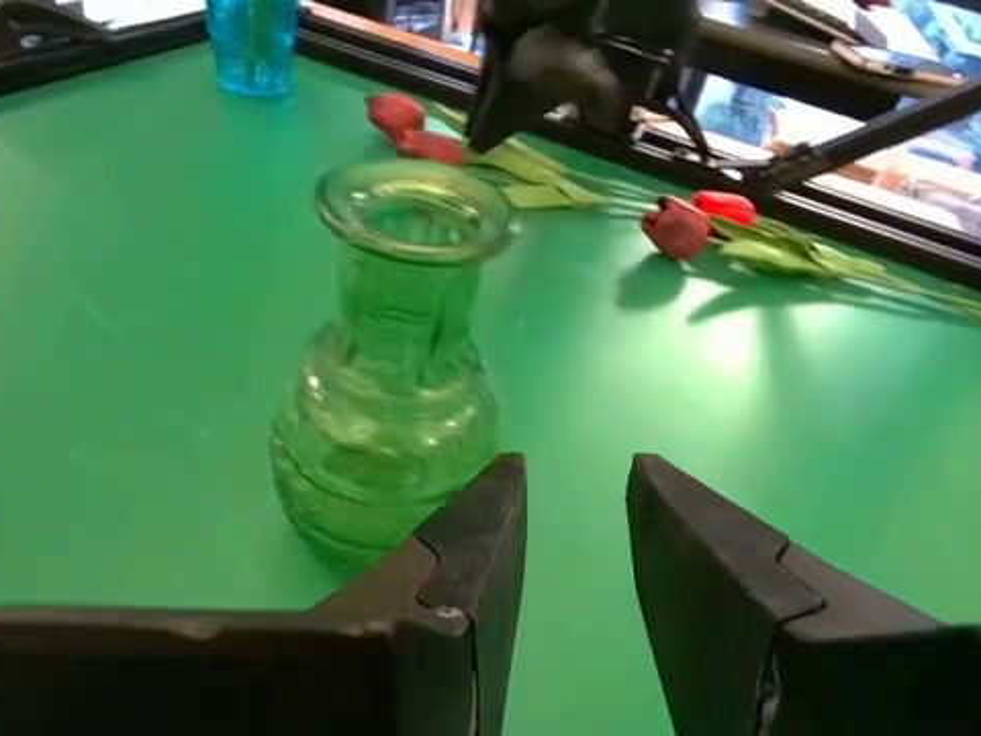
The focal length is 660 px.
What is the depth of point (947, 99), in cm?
48.1
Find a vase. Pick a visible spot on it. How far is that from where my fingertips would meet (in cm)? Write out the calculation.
Where the fingertips would meet: pixel (561, 491), depth ~ 11.0 cm
Vase: pixel (387, 369), depth ~ 18.1 cm
Ahead = object depth - fingertip depth = 18.1 - 11.0 = 7.1 cm
Right of the fingertips ~ -4.1 cm
Down from the fingertips ~ -2.1 cm
Straight-line distance = sqrt(ahead**2 + right**2 + down**2) = sqrt(7.1**2 + (-4.1)**2 + (-2.1)**2) = 8.5 cm
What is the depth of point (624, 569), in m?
0.260
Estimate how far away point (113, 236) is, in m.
0.348
